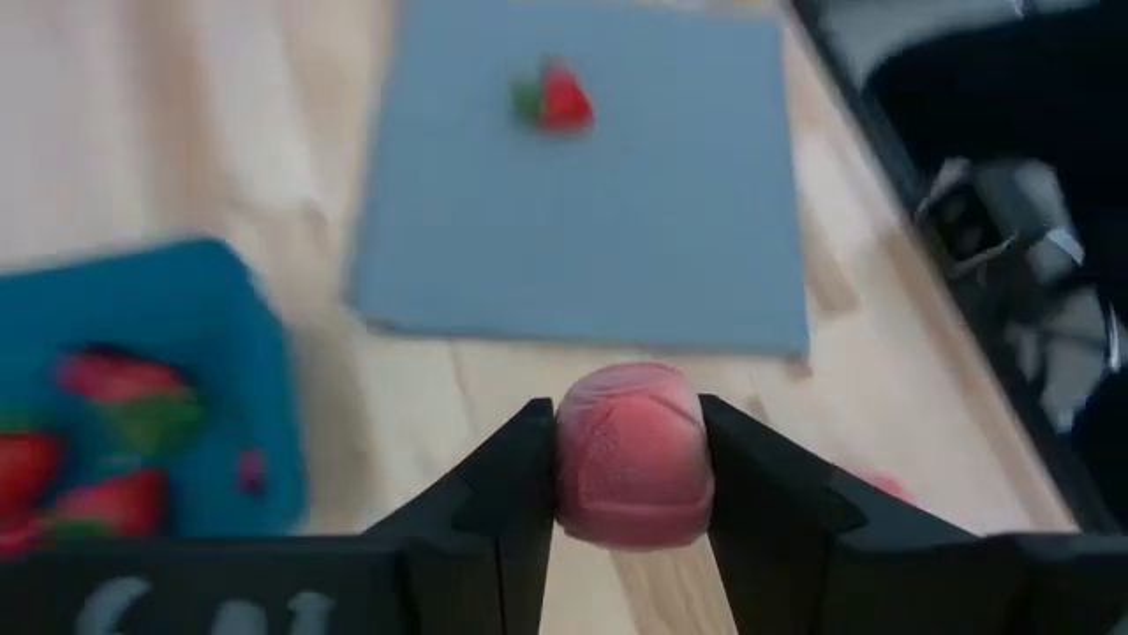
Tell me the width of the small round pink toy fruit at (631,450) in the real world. 2.3 centimetres
